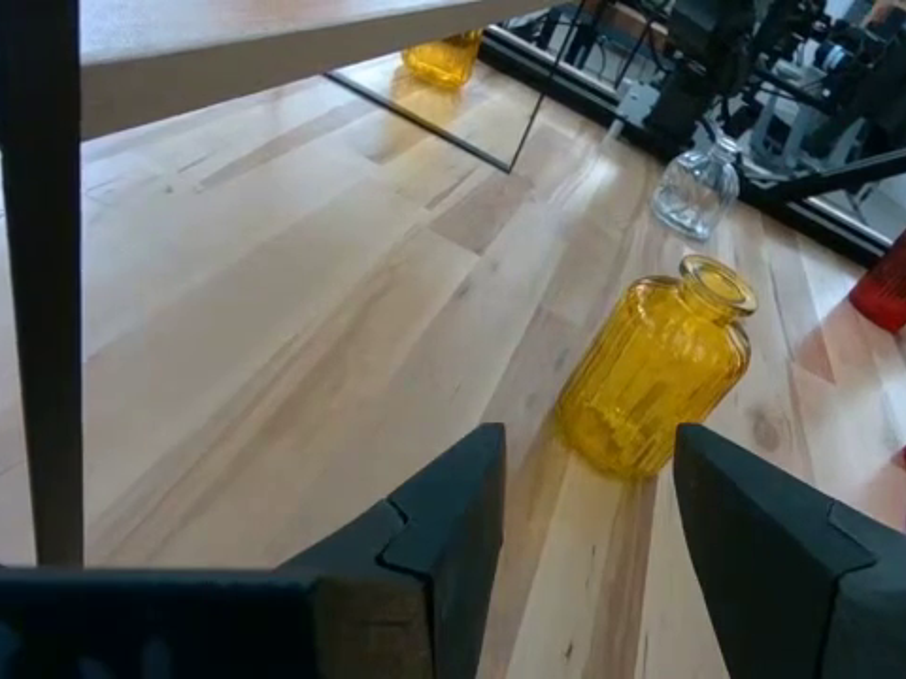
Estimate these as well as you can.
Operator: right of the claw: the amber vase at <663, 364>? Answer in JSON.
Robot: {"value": true}
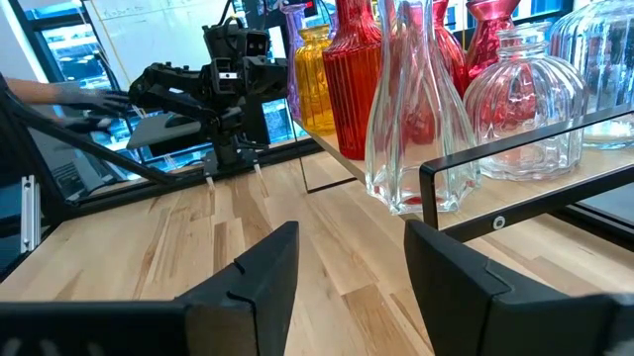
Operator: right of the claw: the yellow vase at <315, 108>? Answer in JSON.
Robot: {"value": false}
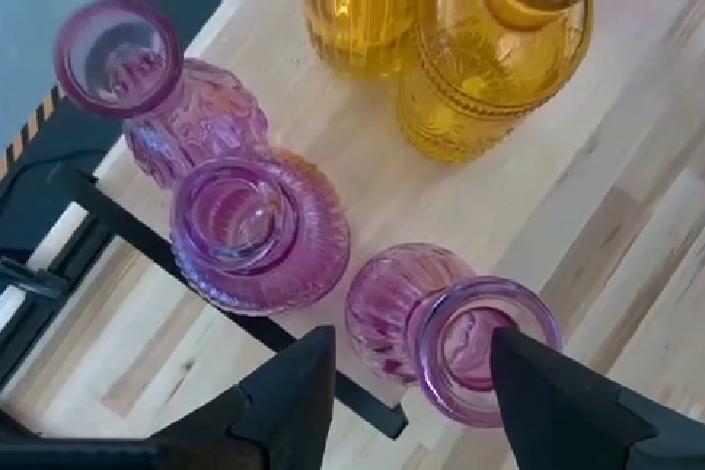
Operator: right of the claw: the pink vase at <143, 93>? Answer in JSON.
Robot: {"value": false}
